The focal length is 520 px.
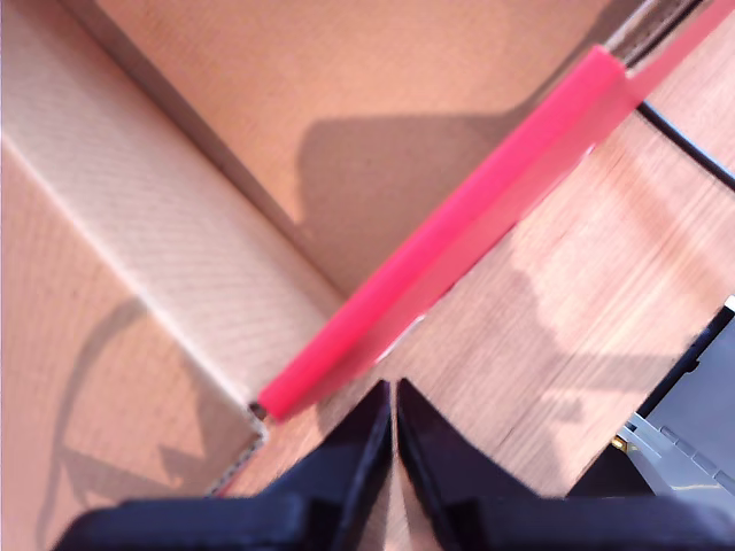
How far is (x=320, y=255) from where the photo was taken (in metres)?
0.208

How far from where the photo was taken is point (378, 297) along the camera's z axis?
0.064 meters

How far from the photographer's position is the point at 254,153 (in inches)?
8.48

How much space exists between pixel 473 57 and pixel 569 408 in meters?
0.137

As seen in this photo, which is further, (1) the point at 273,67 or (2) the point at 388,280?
(1) the point at 273,67

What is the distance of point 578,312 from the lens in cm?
19.3

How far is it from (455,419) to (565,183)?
0.099m

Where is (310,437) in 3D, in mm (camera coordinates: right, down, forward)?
(-28, 61, 210)

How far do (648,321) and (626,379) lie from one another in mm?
22

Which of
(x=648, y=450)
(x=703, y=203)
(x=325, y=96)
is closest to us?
(x=703, y=203)

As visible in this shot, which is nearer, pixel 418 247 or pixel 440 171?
pixel 418 247

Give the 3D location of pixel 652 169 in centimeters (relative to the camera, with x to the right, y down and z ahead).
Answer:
(9.8, -4.2, 18.9)

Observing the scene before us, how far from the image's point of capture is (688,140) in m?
0.187

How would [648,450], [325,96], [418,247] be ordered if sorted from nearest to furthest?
[418,247]
[325,96]
[648,450]

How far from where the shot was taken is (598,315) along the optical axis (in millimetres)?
191

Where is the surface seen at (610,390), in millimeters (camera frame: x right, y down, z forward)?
(84, 38, 190)

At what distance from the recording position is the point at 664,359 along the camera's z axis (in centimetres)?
18.7

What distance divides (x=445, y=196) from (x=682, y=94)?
3.60 inches

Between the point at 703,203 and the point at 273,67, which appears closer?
the point at 703,203

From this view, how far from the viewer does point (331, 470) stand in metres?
0.087

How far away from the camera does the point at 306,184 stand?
21.1cm

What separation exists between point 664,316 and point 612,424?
4.3cm

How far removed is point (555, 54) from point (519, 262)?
77mm
